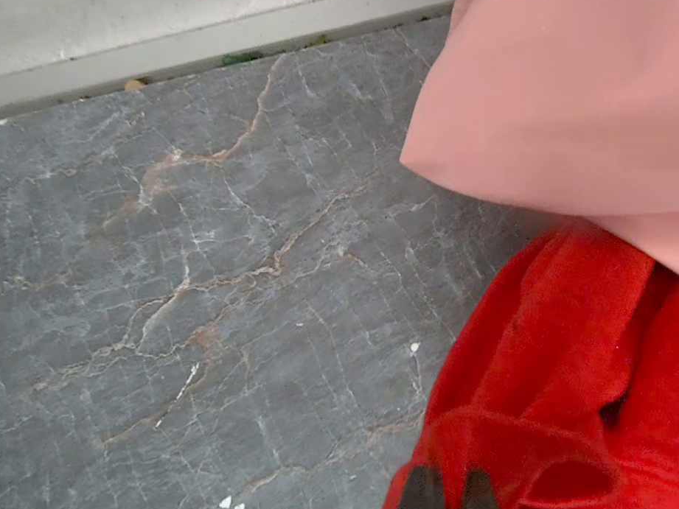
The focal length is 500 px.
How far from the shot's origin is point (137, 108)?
0.30 m

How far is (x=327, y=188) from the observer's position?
264 mm

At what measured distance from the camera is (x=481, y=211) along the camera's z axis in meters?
0.24

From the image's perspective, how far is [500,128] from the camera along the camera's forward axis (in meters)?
0.18

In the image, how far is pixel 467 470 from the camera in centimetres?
9.5

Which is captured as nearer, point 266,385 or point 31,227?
point 266,385

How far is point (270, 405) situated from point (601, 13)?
8.58 inches

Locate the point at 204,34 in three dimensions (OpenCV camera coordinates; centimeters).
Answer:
(-7.5, -12.2, 30.4)

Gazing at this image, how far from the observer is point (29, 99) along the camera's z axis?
32.6 centimetres

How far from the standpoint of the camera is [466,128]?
0.630 feet

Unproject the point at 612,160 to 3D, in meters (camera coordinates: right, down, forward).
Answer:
(0.098, -0.032, 0.160)

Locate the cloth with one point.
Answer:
(613, 378)

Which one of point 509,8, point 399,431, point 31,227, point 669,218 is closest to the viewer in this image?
point 669,218

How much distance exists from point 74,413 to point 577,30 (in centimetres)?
28.8

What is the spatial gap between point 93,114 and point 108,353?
124mm

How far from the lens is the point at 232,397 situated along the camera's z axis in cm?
26.5

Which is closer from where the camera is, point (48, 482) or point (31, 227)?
point (48, 482)

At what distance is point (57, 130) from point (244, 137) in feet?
0.36
